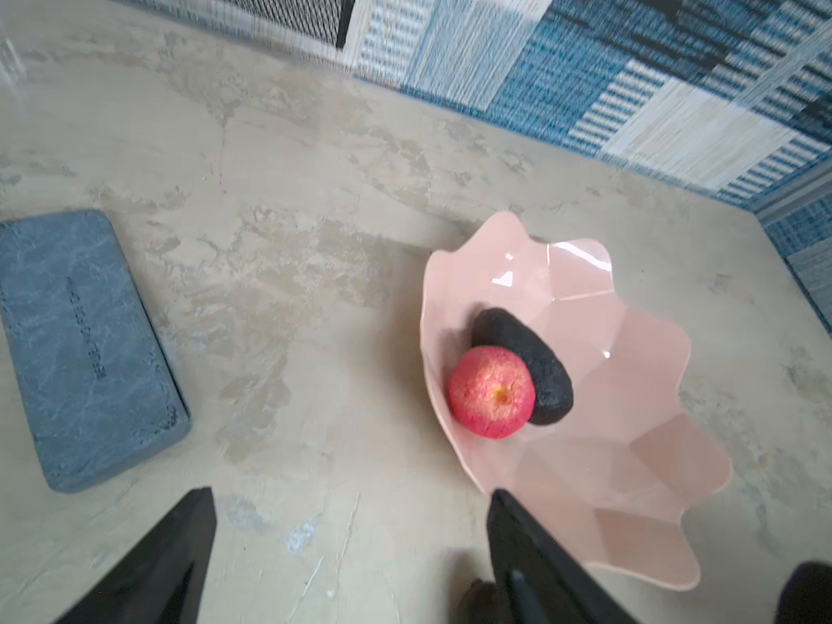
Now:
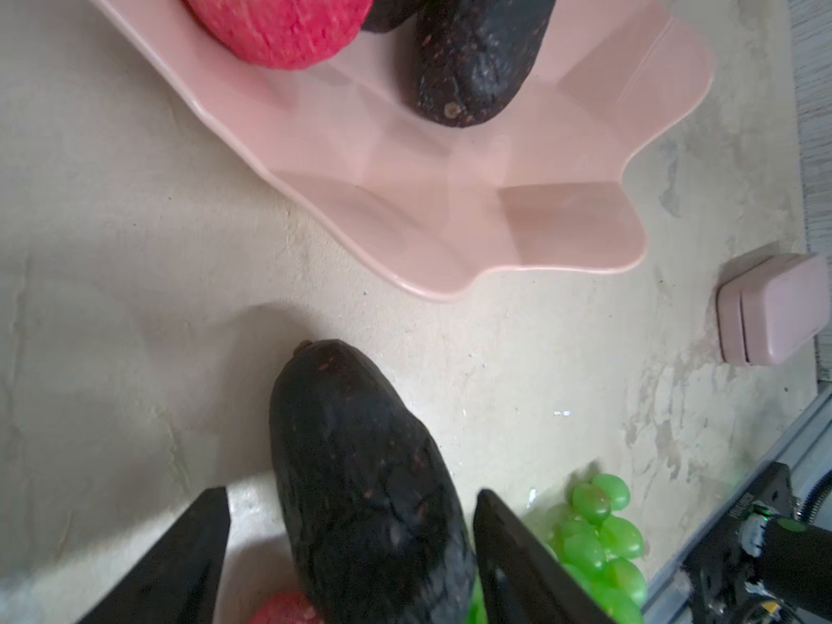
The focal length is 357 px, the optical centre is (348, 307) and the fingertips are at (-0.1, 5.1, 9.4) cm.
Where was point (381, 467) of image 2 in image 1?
out of view
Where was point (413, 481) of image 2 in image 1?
out of view
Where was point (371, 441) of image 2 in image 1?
out of view
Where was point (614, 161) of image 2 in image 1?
[672, 508]
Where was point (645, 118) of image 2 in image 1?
[688, 484]
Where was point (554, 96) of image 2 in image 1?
[627, 452]
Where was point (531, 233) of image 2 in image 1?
[615, 544]
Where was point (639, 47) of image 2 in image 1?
[676, 437]
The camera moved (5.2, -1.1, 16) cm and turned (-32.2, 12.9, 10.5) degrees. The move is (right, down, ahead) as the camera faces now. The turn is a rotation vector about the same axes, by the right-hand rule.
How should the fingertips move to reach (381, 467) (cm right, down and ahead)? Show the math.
Match in image 1: out of view, so can't triangulate
Depth ≈ 9.9 cm
Right of the camera ≈ 0.9 cm
Down from the camera ≈ 4.2 cm
From the fingertips = (right, down, depth) - fingertips = (0.9, 4.2, 9.9) - (-0.1, 5.1, 9.4) = (1.0, -0.9, 0.5) cm
If I closed now, would that point be between the fingertips? maybe
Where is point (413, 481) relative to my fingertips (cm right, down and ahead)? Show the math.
Match in image 1: out of view, so can't triangulate
Depth ≈ 9.9 cm
Right of the camera ≈ 1.8 cm
Down from the camera ≈ 4.5 cm
From the fingertips = (right, down, depth) - fingertips = (1.8, 4.5, 9.9) - (-0.1, 5.1, 9.4) = (1.9, -0.6, 0.5) cm
If I closed now, would that point be between the fingertips? maybe
